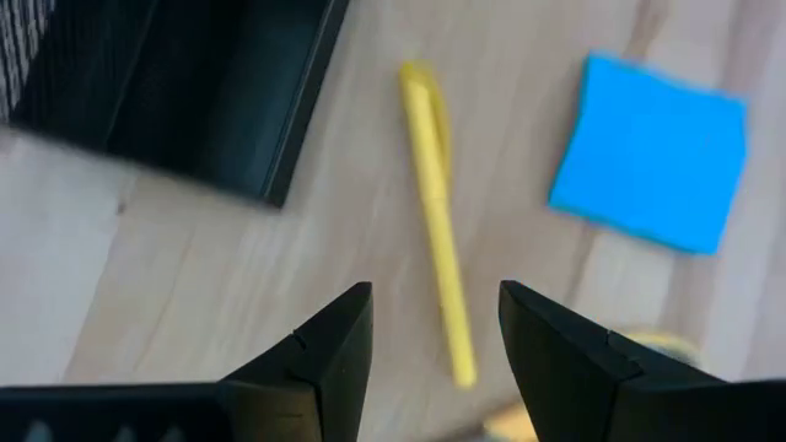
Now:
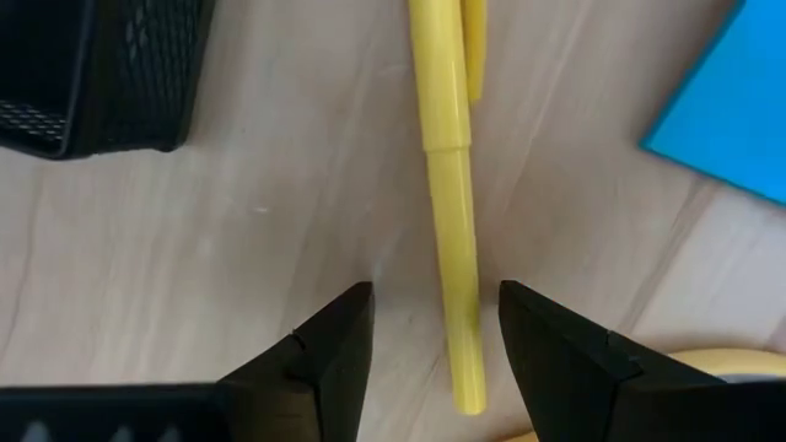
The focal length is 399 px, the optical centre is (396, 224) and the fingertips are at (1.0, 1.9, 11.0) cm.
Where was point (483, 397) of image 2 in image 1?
[470, 375]
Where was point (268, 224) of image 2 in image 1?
[327, 262]
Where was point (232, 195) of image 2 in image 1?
[306, 246]
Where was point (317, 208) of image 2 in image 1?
[357, 252]
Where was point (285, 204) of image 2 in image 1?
[337, 249]
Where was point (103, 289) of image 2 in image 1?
[218, 309]
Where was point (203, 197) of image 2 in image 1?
[289, 243]
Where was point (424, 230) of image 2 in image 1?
[419, 263]
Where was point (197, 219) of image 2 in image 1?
[283, 262]
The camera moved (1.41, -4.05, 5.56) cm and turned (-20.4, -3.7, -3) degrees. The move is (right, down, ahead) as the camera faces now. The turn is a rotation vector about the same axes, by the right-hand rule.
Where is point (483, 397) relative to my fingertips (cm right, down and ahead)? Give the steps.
Same point in image 1: (470, 375)
Lens distortion: small
Corrected for the turn = (470, 375) rotated by (20.4, 3.7, 3) degrees = (487, 231)
Shift in y = 231 - 397 = -166 px
Pixels from centre = 231 - 224 = 7 px
Depth = (focal length × move down - pixels from centre × move ahead) / shift = (399 × (-4.05) - 7 × 5.56) / (-166) = (-1615.95 - 38.92) / (-166) = -1654.87 / (-166) = 10.0 cm
Right of the camera = (x - centre x) × depth / focal length = (483 - 396) × 10.0 / 399 = 2.2 cm
Down from the camera = (y - centre y) × depth / focal length = (397 - 224) × 10.0 / 399 = 4.3 cm
From the fingertips = (right, down, depth) - fingertips = (2.2, 4.3, 10.0) - (1.0, 1.9, 11.0) = (1.2, 2.4, -1.0) cm
Is that point where the fingertips would close? no
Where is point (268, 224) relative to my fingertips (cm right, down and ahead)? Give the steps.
Same point in image 1: (327, 262)
Lens distortion: small
Corrected for the turn = (327, 262) rotated by (20.4, 3.7, 3) degrees = (354, 115)
Shift in y = 115 - 224 = -109 px
Pixels from centre = 115 - 224 = -109 px
Depth = (focal length × move down - pixels from centre × move ahead) / shift = (399 × (-4.05) - (-109) × 5.56) / (-109) = (-1615.95 - (-606.04)) / (-109) = -1009.91 / (-109) = 9.3 cm
Right of the camera = (x - centre x) × depth / focal length = (268 - 396) × 9.3 / 399 = -3.0 cm
Down from the camera = (y - centre y) × depth / focal length = (224 - 224) × 9.3 / 399 = 0.0 cm
From the fingertips = (right, down, depth) - fingertips = (-3.0, 0.0, 9.3) - (1.0, 1.9, 11.0) = (-4.0, -1.9, -1.7) cm
Is that point where the fingertips would close? no
